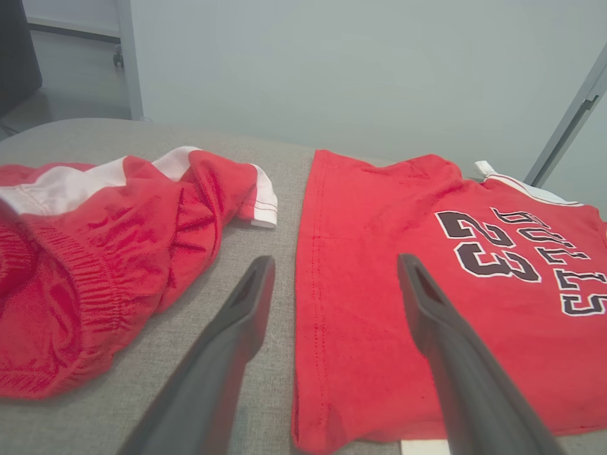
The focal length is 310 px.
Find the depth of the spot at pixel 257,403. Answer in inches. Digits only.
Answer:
6.4
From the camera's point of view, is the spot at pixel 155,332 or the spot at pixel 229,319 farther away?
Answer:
spot at pixel 155,332
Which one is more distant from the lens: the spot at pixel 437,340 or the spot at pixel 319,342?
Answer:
spot at pixel 319,342
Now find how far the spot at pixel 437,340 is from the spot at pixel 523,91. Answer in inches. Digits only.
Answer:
30.7
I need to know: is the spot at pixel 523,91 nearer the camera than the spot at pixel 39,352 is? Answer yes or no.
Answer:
no
